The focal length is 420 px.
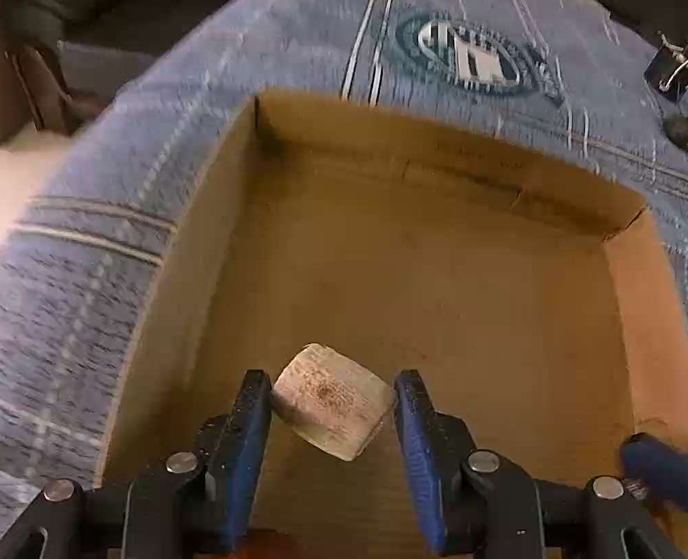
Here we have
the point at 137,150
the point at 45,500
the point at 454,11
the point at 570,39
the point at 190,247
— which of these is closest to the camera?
the point at 45,500

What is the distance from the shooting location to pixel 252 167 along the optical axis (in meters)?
0.169

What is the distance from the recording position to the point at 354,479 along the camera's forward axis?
0.415 ft

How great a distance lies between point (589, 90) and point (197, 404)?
36.9cm

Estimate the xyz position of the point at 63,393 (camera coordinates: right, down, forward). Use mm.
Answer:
(-95, 40, 117)

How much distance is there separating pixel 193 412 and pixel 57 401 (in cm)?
4.9

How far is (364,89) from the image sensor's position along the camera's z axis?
0.222m

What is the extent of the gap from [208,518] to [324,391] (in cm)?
4.7

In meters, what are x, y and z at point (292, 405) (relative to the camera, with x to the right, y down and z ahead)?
(-0.014, 0.034, 0.109)

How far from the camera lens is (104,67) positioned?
2.633ft

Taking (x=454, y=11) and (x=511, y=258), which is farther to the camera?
(x=454, y=11)

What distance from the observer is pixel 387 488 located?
127 mm

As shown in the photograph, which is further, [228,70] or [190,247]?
[228,70]

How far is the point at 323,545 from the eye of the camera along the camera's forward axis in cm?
11.4

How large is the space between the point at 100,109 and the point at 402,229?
1100 millimetres

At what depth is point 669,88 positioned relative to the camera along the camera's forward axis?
13.40 inches

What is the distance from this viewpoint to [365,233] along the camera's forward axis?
0.174 m

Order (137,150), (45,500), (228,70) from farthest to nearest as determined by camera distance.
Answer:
(228,70)
(137,150)
(45,500)

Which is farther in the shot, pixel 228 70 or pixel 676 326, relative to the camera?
pixel 228 70

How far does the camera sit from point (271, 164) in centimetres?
17.8

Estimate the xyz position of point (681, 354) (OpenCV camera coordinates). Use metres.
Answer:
(0.151, 0.034, 0.141)

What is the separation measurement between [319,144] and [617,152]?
0.228 m

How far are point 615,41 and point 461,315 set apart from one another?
500 millimetres
